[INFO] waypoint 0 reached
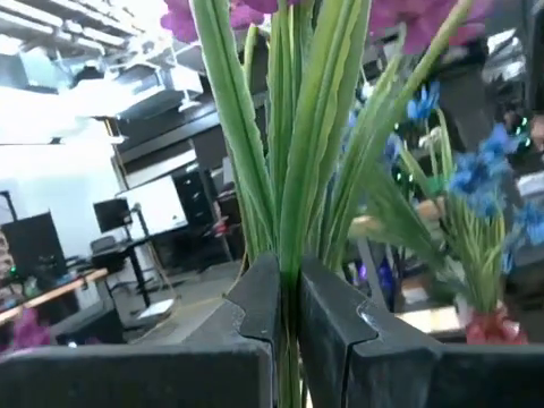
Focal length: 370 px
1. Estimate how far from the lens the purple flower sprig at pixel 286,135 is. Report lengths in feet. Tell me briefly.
Maybe 0.3 feet.
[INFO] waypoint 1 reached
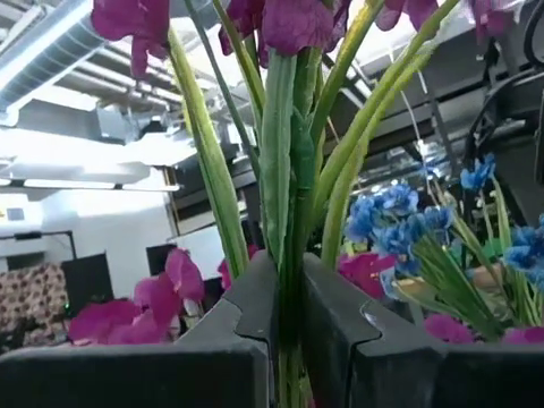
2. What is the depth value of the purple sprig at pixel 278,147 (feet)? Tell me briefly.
About 0.3 feet.
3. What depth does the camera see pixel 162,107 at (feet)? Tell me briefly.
14.2 feet, roughly.
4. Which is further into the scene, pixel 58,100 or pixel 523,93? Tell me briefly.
Pixel 58,100.
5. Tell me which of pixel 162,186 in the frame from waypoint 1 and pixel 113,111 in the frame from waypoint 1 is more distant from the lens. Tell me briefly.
Pixel 162,186 in the frame from waypoint 1, it's more distant.
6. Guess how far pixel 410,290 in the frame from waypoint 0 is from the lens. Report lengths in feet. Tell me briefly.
It's 6.9 feet away.
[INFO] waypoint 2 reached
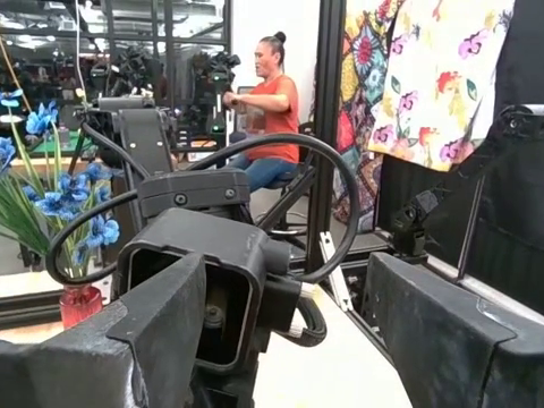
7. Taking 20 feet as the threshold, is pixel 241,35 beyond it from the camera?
No
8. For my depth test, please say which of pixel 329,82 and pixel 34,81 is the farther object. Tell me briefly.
Pixel 34,81 is farther.
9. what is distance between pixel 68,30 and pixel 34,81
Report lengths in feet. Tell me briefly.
I'd say 2.2 feet.
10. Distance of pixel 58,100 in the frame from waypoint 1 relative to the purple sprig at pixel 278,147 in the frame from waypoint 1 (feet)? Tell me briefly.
Close to 14.2 feet.
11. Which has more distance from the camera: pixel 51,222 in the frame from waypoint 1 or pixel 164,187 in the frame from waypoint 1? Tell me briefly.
The more distant is pixel 164,187 in the frame from waypoint 1.
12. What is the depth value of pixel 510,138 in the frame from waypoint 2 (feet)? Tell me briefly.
The depth is 2.2 feet.
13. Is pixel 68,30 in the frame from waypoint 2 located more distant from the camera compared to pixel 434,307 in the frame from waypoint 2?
Yes
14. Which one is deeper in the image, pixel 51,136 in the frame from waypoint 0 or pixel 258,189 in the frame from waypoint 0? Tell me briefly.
Probably pixel 51,136 in the frame from waypoint 0.
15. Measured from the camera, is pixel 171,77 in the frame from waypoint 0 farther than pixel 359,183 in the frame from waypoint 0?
Yes
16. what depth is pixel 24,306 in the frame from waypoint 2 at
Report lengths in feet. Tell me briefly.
About 2.0 feet.
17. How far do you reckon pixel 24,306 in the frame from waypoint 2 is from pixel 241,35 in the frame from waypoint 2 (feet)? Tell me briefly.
approx 15.2 feet
